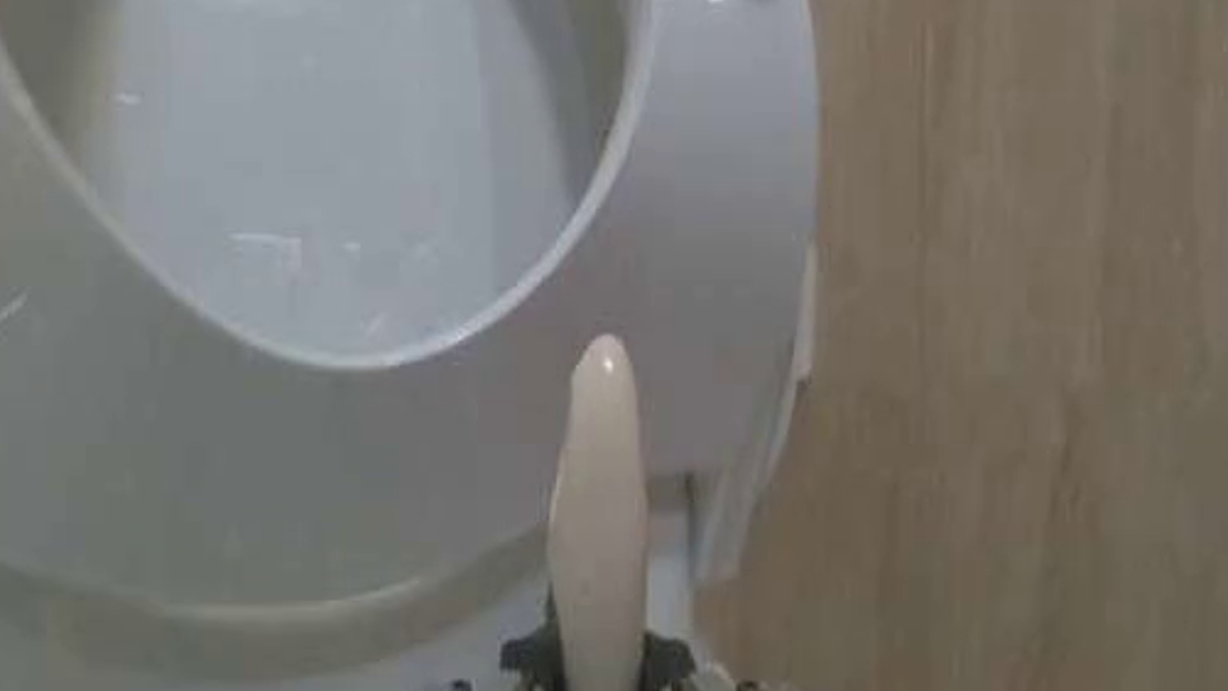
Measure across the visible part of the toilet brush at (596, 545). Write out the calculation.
True size ≈ 2.1 cm
Endpoints: (547, 545), (648, 545)
Size in pixels = 648 - 547 = 101 px
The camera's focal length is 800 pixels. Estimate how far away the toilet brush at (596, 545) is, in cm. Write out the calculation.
Distance = focal length × true size / size in pixels = 800 × 2.1 / 101 = 16.6 cm
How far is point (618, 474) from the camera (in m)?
0.162
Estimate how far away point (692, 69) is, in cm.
25.7
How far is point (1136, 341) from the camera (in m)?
0.506
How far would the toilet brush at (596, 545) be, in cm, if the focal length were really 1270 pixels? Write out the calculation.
Distance = focal length × true size / size in pixels = 1270 × 2.1 / 101 = 26.4 cm
